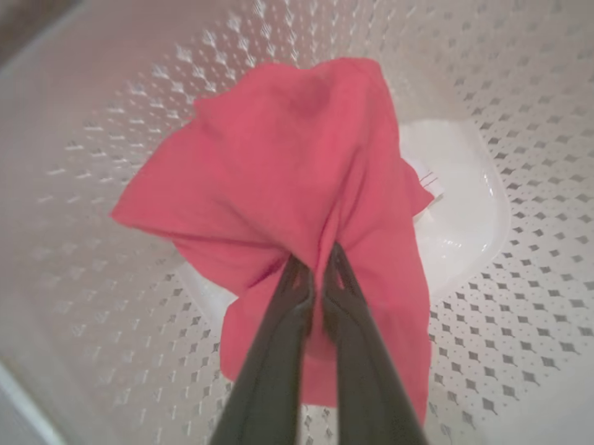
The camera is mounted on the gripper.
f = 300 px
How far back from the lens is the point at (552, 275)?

around 16.8 centimeters

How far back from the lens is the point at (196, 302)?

around 24.5 centimeters

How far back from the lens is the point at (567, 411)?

around 12.4 centimeters

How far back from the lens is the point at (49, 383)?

around 13.8 centimeters

